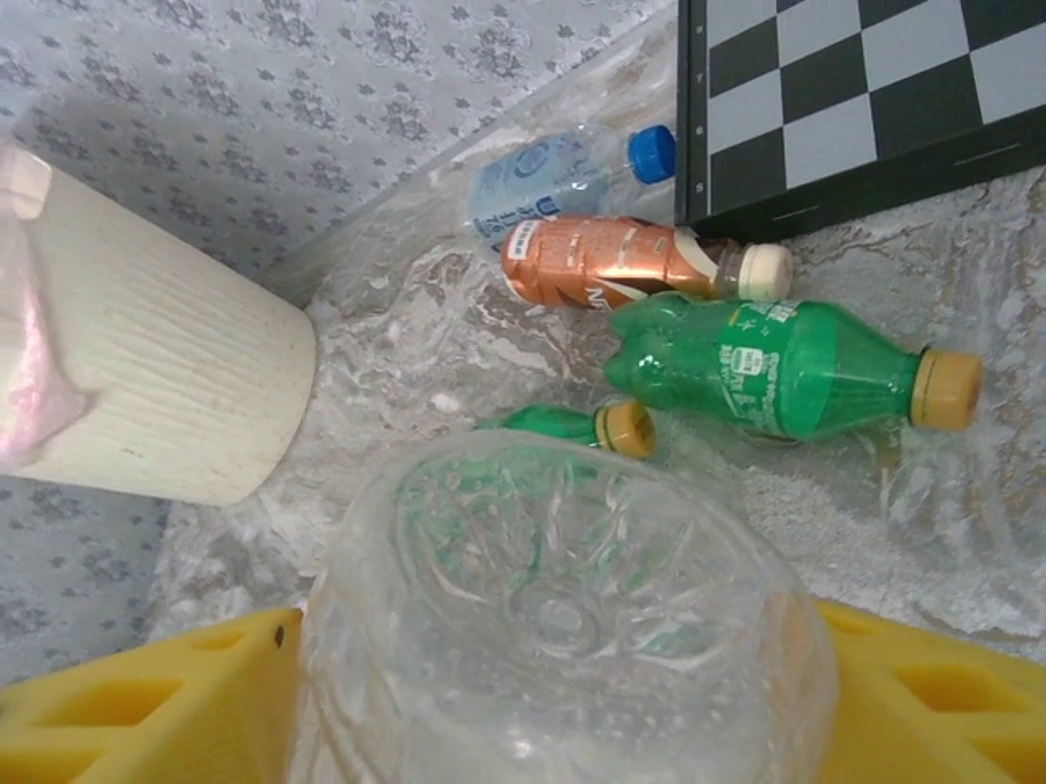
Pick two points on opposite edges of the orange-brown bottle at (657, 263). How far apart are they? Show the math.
Real size ≈ 16.4 cm
Edge pixels: (502, 263), (791, 263)
Size in pixels = 791 - 502 = 289 px
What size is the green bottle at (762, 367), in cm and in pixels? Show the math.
Real size ≈ 15.5 cm
Edge pixels: (612, 357), (979, 382)
Size in pixels = √((979 - 612)² + (382 - 357)²) = 368 px
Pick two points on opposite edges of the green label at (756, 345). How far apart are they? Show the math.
Real size ≈ 5.3 cm
Edge pixels: (748, 423), (761, 303)
Size in pixels = √((761 - 748)² + (423 - 303)²) = 121 px
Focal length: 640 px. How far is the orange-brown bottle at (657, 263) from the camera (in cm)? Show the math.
Depth = focal length · real size / size in pixels = 640 · 16.4 / 289 = 36.3 cm
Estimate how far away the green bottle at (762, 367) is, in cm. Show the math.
Depth = focal length · real size / size in pixels = 640 · 15.5 / 368 = 27.0 cm
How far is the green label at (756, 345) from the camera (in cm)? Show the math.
Depth = focal length · real size / size in pixels = 640 · 5.3 / 121 = 28.0 cm
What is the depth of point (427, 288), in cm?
54.6
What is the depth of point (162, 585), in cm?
66.8
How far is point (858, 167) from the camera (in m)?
0.29
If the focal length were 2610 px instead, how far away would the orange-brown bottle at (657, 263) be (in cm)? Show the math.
Depth = focal length · real size / size in pixels = 2610 · 16.4 / 289 = 148.1 cm
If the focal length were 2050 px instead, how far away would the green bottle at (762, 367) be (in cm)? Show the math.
Depth = focal length · real size / size in pixels = 2050 · 15.5 / 368 = 86.3 cm
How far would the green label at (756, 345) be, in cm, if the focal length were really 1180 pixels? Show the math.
Depth = focal length · real size / size in pixels = 1180 · 5.3 / 121 = 51.7 cm
